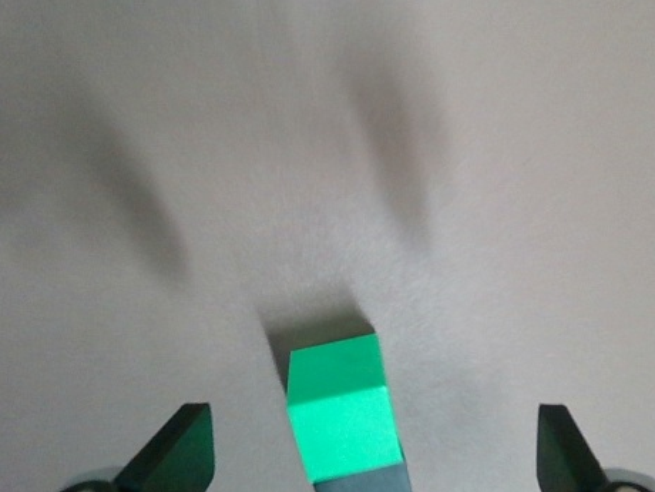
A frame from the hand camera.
**How long would the green cube be if I held it up to a ruler?**
About 4.8 centimeters.

**Let's figure out how wide the green cube is.**
About 3.3 centimeters.

